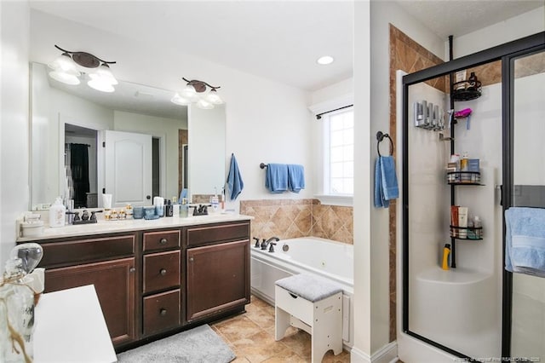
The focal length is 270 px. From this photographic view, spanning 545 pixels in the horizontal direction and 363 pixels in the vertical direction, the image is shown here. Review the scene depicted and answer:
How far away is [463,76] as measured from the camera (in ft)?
7.20

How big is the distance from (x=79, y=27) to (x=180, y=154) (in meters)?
1.31

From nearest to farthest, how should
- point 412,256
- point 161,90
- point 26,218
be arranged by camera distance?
point 26,218 → point 412,256 → point 161,90

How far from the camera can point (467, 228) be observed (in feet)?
7.14

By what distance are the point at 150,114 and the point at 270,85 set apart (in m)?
1.51

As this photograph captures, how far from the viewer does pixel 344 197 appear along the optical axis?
10.9 feet

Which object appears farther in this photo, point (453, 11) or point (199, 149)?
point (199, 149)

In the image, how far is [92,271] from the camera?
5.75 feet

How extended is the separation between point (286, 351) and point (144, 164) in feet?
6.67

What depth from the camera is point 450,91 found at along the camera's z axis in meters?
2.27

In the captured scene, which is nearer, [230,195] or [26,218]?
[26,218]

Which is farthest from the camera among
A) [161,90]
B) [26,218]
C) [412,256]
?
[161,90]

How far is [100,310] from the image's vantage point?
3.05 ft

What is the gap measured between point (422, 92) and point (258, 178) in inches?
75.7

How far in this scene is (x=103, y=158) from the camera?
234 centimetres

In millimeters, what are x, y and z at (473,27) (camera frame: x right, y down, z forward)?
(1666, -1277, 2209)

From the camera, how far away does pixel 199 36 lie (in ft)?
7.87

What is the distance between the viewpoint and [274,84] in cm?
341

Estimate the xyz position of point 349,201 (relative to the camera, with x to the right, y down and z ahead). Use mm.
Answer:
(948, 246, 3270)

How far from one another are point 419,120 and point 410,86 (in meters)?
0.26

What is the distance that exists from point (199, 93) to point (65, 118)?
1.20 m

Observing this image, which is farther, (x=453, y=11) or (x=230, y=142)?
(x=230, y=142)

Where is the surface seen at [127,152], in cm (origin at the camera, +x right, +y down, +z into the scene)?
(-134, -26, 245)
